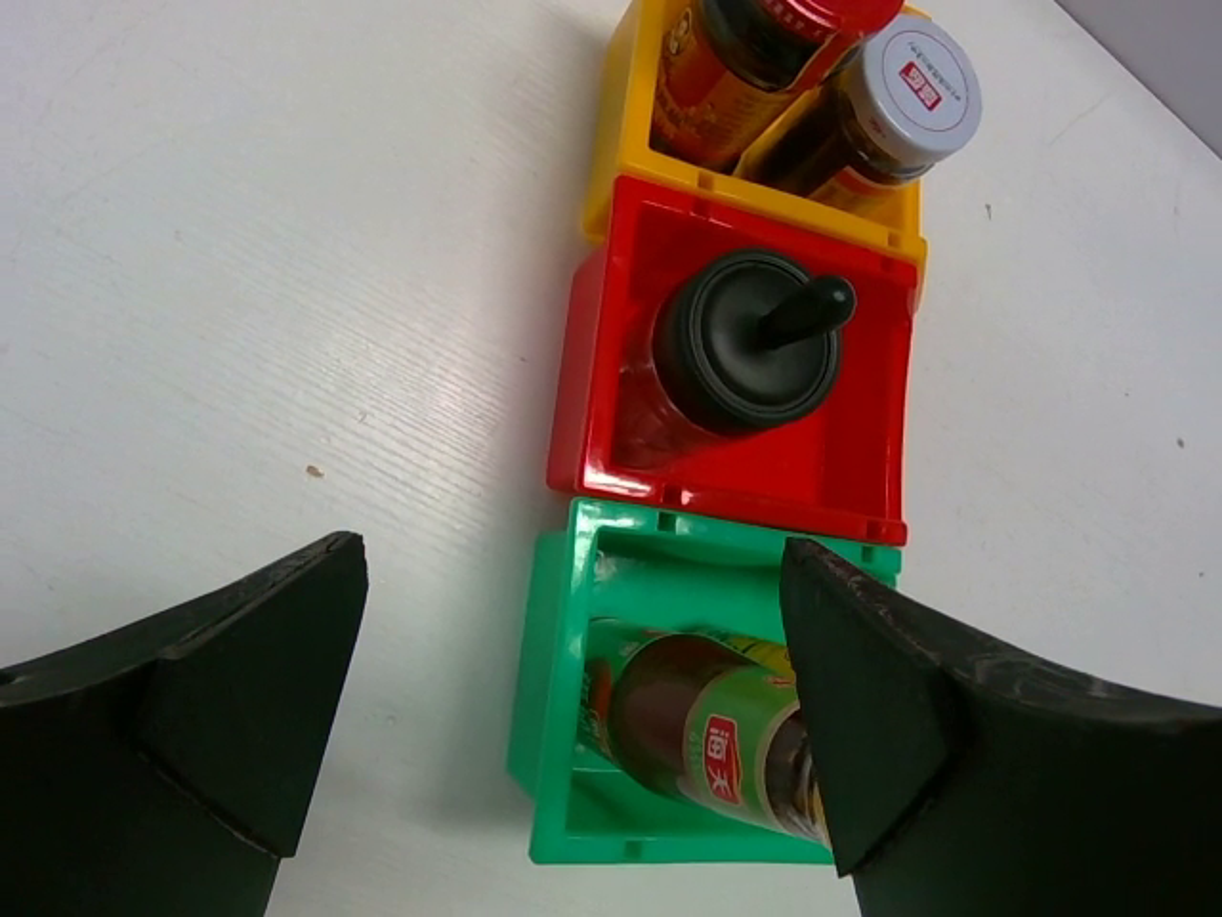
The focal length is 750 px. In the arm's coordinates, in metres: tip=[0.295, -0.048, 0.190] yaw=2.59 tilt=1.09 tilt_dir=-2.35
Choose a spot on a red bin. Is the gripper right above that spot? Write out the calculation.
Red bin: at (600, 421)
Where the gripper would land: (419, 566)
Error right in the picture ≈ 0.047 m
Error up in the picture ≈ 0.049 m
Picture right, in the arm's axes = (cos(yaw), sin(yaw)) = (cos(2.59), sin(2.59)) = (-0.852, 0.524)
Picture up, in the arm's axes = (-sin(yaw), cos(yaw)) = (-0.524, -0.852)
Move = error right · picture right + error up · picture up = 0.047 · (-0.852, 0.524) + 0.049 · (-0.524, -0.852) = (-0.066, -0.017) m
Goal = tip + move = (0.295, -0.048) + (-0.066, -0.017) = (0.229, -0.065) m
Length of the move = √((-0.066)² + (-0.017)²) = 0.068 m
Lined up (within 0.02 m)? 0.068 ≥ 0.02, so no
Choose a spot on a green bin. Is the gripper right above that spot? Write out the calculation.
Green bin: at (552, 688)
Where the gripper would land: (419, 566)
Error right in the picture ≈ 0.033 m
Error up in the picture ≈ -0.042 m
Picture right, in the arm's axes = (cos(yaw), sin(yaw)) = (cos(2.59), sin(2.59)) = (-0.852, 0.524)
Picture up, in the arm's axes = (-sin(yaw), cos(yaw)) = (-0.524, -0.852)
Move = error right · picture right + error up · picture up = 0.033 · (-0.852, 0.524) + (-0.042) · (-0.524, -0.852) = (-0.006, 0.053) m
Goal = tip + move = (0.295, -0.048) + (-0.006, 0.053) = (0.289, 0.005) m
Length of the move = √((-0.006)² + 0.053²) = 0.053 m
Lined up (within 0.02 m)? 0.053 ≥ 0.02, so no
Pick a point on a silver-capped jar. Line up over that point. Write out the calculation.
Silver-capped jar: at (911, 98)
Where the gripper would land: (419, 566)
Error right in the picture ≈ 0.169 m
Error up in the picture ≈ 0.185 m
Picture right, in the arm's axes = (cos(yaw), sin(yaw)) = (cos(2.59), sin(2.59)) = (-0.852, 0.524)
Picture up, in the arm's axes = (-sin(yaw), cos(yaw)) = (-0.524, -0.852)
Move = error right · picture right + error up · picture up = 0.169 · (-0.852, 0.524) + 0.185 · (-0.524, -0.852) = (-0.241, -0.069) m
Goal = tip + move = (0.295, -0.048) + (-0.241, -0.069) = (0.054, -0.117) m
Length of the move = √((-0.241)² + (-0.069)²) = 0.251 m
Already lined up (within 0.02 m)? 0.251 ≥ 0.02, so no
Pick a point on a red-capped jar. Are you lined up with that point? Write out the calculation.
Red-capped jar: at (764, 37)
Where the gripper would land: (419, 566)
Error right in the picture ≈ 0.085 m
Error up in the picture ≈ 0.173 m
Picture right, in the arm's axes = (cos(yaw), sin(yaw)) = (cos(2.59), sin(2.59)) = (-0.852, 0.524)
Picture up, in the arm's axes = (-sin(yaw), cos(yaw)) = (-0.524, -0.852)
Move = error right · picture right + error up · picture up = 0.085 · (-0.852, 0.524) + 0.173 · (-0.524, -0.852) = (-0.163, -0.103) m
Goal = tip + move = (0.295, -0.048) + (-0.163, -0.103) = (0.132, -0.151) m
Length of the move = √((-0.163)² + (-0.103)²) = 0.193 m
Lined up (within 0.02 m)? 0.193 ≥ 0.02, so no
